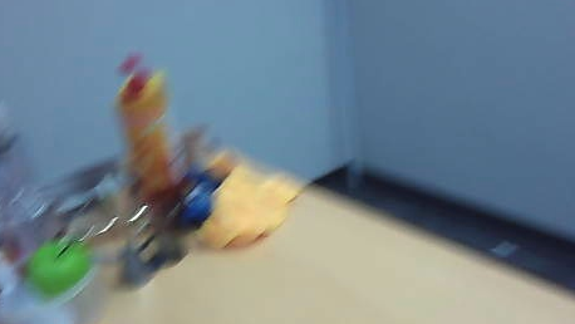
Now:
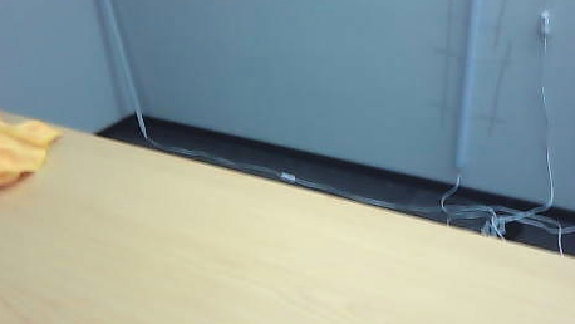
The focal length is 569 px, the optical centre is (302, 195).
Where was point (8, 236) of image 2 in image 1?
[245, 300]
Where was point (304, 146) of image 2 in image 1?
[524, 220]
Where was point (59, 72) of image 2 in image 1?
[286, 125]
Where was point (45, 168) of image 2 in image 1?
[282, 231]
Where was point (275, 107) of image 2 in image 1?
[495, 175]
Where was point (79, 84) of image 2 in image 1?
[302, 137]
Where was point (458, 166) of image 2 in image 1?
out of view
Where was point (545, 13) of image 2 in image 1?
out of view
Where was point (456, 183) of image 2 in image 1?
out of view
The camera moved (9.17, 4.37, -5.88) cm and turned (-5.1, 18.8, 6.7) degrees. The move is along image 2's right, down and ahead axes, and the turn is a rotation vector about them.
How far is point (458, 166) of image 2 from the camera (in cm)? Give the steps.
Same point in image 1: out of view, so can't triangulate
Estimated depth ≈ 226.5 cm
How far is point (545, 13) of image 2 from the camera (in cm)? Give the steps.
Same point in image 1: out of view, so can't triangulate
Estimated depth ≈ 184.0 cm
